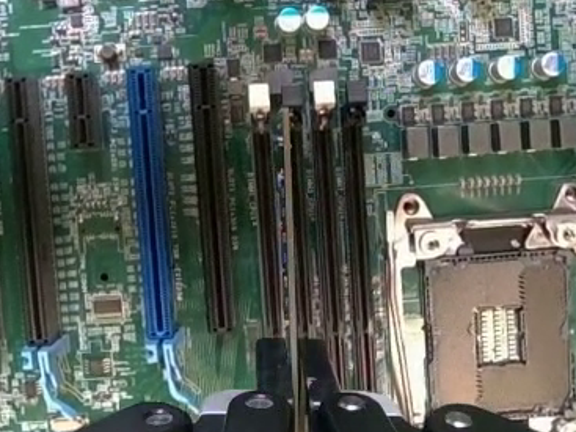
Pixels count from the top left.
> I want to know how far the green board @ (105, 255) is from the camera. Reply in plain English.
Looks like 0.212 m.
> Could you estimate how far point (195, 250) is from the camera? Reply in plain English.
Roughly 0.213 m from the viewpoint.
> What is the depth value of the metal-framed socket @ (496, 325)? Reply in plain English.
I'd estimate 0.222 m.
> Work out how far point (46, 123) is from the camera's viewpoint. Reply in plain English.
0.206 m from the camera.
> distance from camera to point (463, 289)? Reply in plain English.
The camera is 0.219 m from point (463, 289).
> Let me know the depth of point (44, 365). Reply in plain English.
0.198 m from the camera.
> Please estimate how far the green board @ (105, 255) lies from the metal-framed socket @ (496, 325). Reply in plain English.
Somewhere around 0.138 m.
